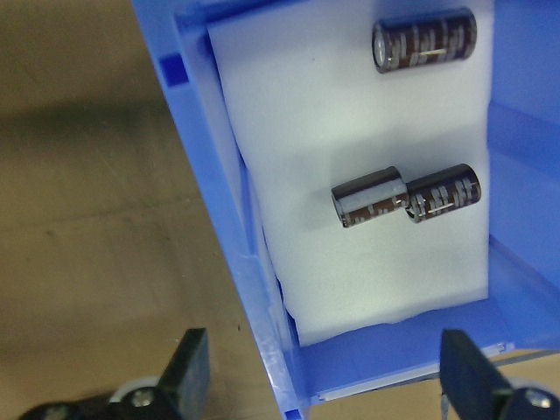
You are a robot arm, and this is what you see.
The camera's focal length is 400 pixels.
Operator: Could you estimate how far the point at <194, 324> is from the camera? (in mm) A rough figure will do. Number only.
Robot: 386
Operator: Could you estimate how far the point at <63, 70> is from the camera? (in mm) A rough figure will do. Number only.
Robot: 290
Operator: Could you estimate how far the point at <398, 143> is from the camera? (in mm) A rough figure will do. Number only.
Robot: 307
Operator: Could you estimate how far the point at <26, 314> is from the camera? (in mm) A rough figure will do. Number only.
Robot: 359
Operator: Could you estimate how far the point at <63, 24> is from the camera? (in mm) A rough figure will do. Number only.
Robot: 278
